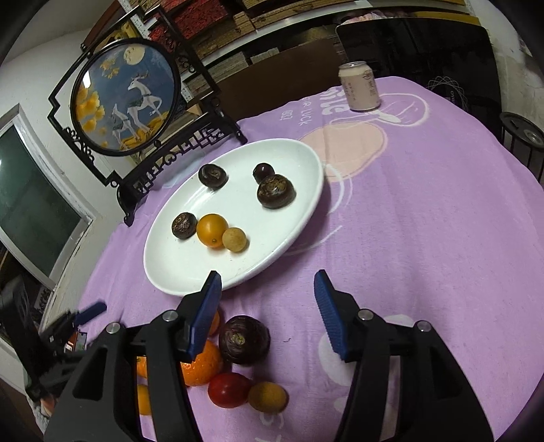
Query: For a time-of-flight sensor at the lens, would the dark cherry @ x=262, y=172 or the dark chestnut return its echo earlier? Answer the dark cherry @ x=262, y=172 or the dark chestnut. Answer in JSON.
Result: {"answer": "the dark chestnut"}
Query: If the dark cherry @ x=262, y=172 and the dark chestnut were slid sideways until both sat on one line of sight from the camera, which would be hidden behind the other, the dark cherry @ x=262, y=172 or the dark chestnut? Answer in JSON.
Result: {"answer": "the dark cherry"}
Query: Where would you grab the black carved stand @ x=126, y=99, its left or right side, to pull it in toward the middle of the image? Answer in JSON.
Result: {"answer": "right"}
